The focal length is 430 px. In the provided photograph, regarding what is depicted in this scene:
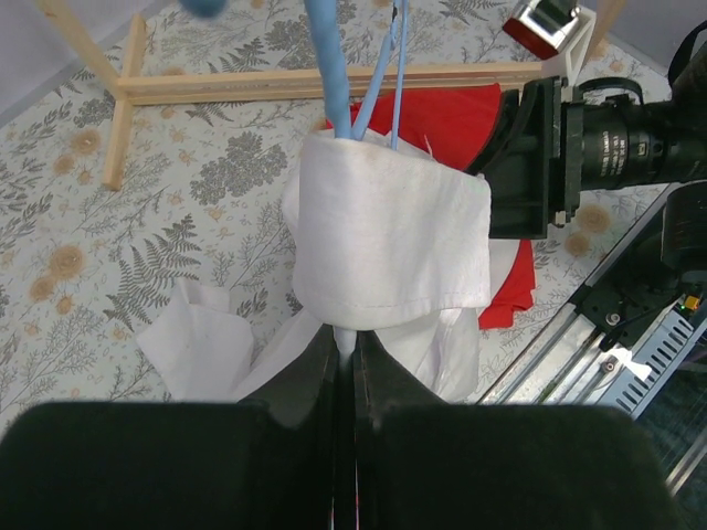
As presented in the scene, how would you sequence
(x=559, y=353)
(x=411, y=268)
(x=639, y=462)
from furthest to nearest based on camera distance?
(x=559, y=353) → (x=411, y=268) → (x=639, y=462)

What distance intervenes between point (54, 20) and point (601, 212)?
0.657 metres

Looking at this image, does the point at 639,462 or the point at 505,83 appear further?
the point at 505,83

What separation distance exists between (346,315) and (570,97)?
24.3 centimetres

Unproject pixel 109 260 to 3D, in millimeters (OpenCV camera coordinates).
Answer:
(-307, -14, 531)

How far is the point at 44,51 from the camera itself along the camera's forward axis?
603 millimetres

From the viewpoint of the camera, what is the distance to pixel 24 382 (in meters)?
0.491

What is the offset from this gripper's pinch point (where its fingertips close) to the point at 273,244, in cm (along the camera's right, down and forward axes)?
(-9.8, -5.1, 37.9)

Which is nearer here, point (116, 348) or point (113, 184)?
point (116, 348)

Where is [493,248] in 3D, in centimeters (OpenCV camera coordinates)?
(13.8, -2.2, 43.1)

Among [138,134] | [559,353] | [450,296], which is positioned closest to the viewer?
[450,296]

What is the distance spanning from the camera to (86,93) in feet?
1.988

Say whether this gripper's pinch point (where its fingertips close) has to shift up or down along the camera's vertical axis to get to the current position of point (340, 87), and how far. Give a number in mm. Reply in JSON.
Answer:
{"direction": "up", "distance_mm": 58}

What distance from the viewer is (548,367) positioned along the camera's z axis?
47.4cm

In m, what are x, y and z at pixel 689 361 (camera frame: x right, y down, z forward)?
(0.369, 0.100, 0.469)

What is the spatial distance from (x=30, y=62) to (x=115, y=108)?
0.160 m

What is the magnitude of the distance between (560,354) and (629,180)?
0.244 metres

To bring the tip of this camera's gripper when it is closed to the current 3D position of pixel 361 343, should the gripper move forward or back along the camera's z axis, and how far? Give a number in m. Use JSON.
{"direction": "back", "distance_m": 0.036}

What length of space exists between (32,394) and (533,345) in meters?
0.573

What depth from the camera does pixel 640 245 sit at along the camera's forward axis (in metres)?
0.479

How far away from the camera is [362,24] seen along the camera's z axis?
62.2cm

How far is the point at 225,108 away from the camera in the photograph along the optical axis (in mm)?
588

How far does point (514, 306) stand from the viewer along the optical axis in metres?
0.480

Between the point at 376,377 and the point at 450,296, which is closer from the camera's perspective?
the point at 376,377

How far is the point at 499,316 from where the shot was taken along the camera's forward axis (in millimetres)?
475

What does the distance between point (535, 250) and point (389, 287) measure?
1.496ft

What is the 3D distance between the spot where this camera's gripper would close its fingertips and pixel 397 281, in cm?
4.5
